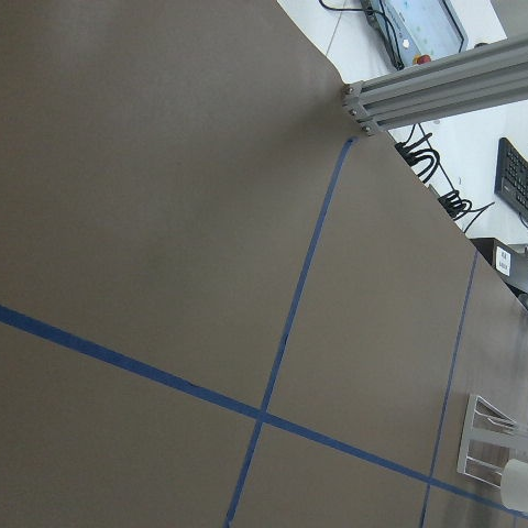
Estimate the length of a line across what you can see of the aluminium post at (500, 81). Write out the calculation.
Real span: about 6.2 cm
Edges: (490, 44), (507, 102)
Span in pixels = sqrt((507 - 490)^2 + (102 - 44)^2) = 60 px
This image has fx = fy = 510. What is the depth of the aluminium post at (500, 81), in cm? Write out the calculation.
Distance = focal length * real span / span in pixels = 510 * 6.2 / 60 = 52.7 cm
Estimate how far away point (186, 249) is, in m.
0.46
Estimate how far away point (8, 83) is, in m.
0.35
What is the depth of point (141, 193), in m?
0.42
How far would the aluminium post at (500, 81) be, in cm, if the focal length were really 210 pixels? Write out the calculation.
Distance = focal length * real span / span in pixels = 210 * 6.2 / 60 = 21.7 cm
